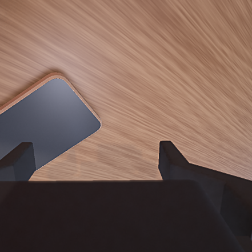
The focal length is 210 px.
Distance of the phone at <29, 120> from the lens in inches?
About 6.9 inches
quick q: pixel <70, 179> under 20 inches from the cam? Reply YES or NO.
YES
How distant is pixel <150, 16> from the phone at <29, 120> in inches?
About 5.1 inches
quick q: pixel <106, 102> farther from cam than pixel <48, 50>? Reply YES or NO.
YES
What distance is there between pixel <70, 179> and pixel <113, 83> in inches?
About 5.4 inches
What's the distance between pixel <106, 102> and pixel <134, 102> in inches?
About 1.2 inches
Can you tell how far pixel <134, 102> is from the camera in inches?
About 8.6 inches
